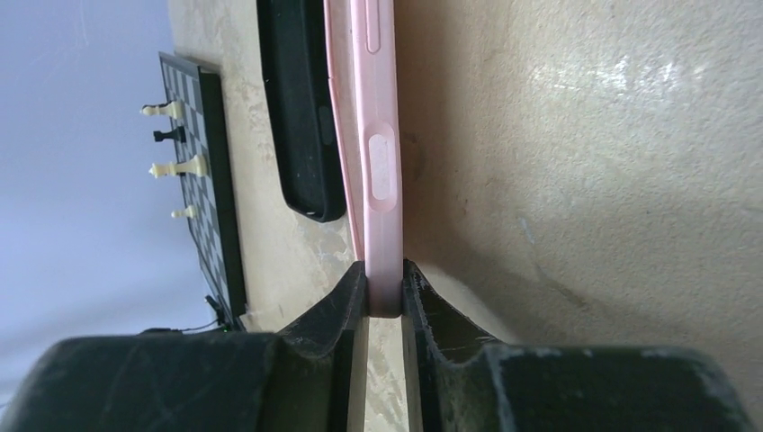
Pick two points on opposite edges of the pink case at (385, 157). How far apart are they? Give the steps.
Physical span ≈ 1.2 cm
Endpoints: (360, 159), (400, 157)
Span in pixels = √((400 - 360)² + (159 - 157)²) = 40 px
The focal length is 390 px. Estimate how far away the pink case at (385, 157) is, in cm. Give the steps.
Distance from the camera = focal length × physical span / span in pixels = 390 × 1.2 / 40 = 11.7 cm
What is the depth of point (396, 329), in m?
0.196
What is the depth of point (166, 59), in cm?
54.8
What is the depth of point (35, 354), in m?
0.703
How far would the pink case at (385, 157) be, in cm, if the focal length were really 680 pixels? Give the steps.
Distance from the camera = focal length × physical span / span in pixels = 680 × 1.2 / 40 = 20.4 cm
